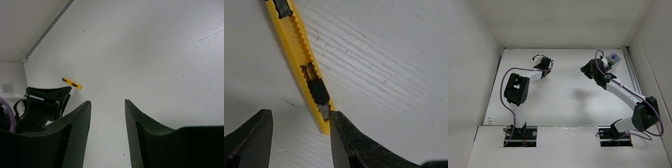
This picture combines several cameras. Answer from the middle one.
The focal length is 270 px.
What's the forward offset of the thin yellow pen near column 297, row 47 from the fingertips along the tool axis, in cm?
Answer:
approximately 3.8 centimetres
